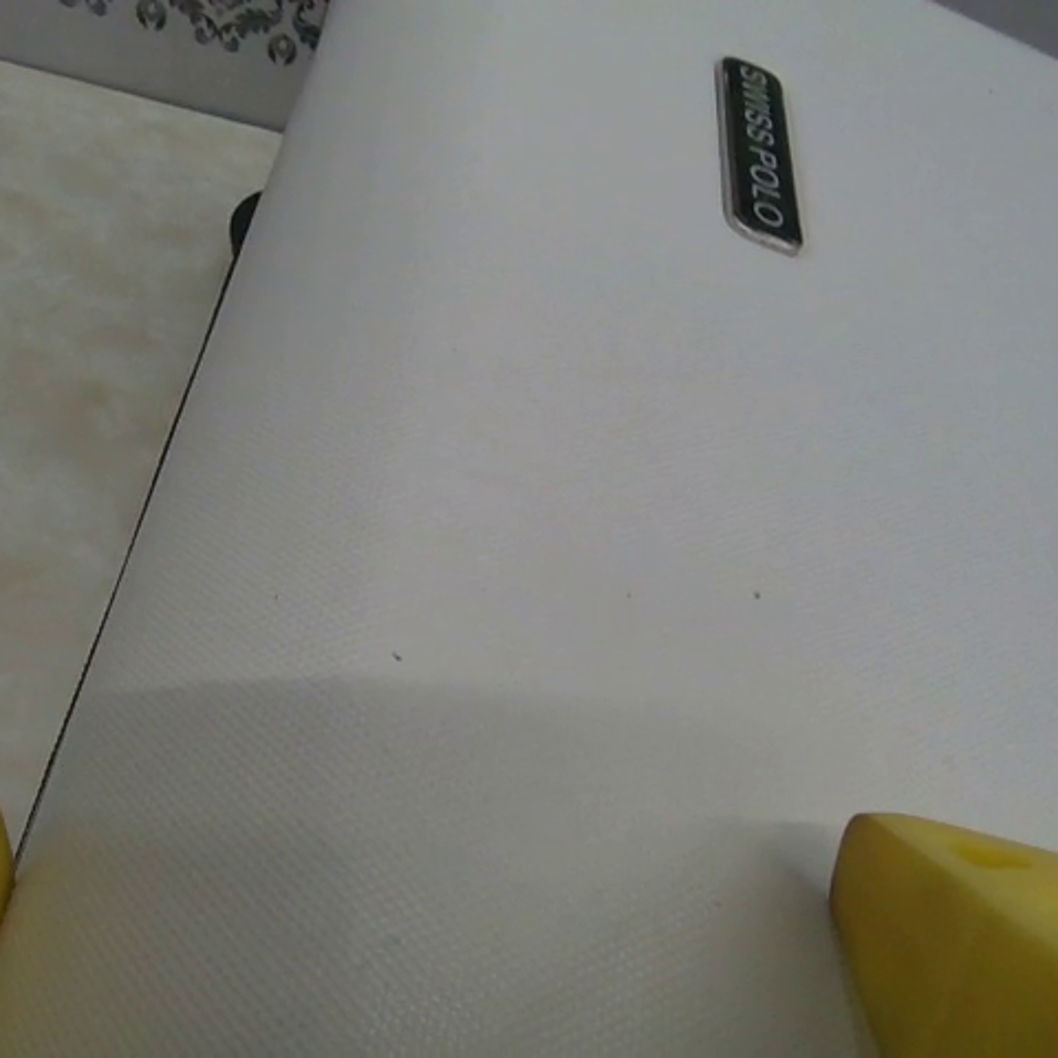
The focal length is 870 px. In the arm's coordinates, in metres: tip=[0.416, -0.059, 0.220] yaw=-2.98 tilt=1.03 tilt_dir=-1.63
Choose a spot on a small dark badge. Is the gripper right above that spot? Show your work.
Small dark badge: pixel (759, 155)
Where the gripper would land: (427, 852)
Error right in the picture ≈ 0.054 m
Error up in the picture ≈ 0.117 m
Picture right, in the arm's axes = (cos(yaw), sin(yaw)) = (cos(-2.98), sin(-2.98)) = (-0.987, -0.161)
Picture up, in the arm's axes = (-sin(yaw), cos(yaw)) = (0.161, -0.987)
Move = error right × picture right + error up × picture up = 0.054 × (-0.987, -0.161) + 0.117 × (0.161, -0.987) = (-0.034, -0.124) m
New position = tip + move = (0.416, -0.059) + (-0.034, -0.124) = (0.382, -0.183) m
Distance to move = √((-0.034)² + (-0.124)²) = 0.129 m
Lined up (within 0.02 m)? 0.129 ≥ 0.02, so no
